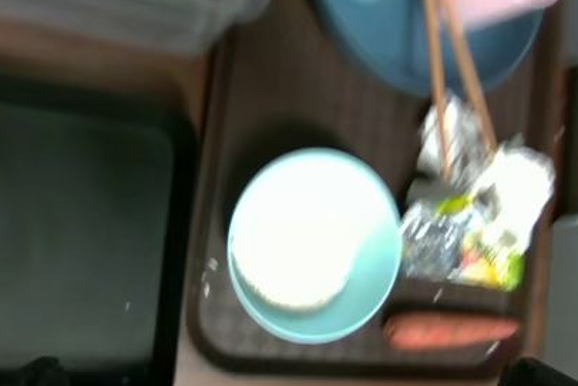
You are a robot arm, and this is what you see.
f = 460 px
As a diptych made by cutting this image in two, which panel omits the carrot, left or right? Left
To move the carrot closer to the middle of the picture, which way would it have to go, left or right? Left
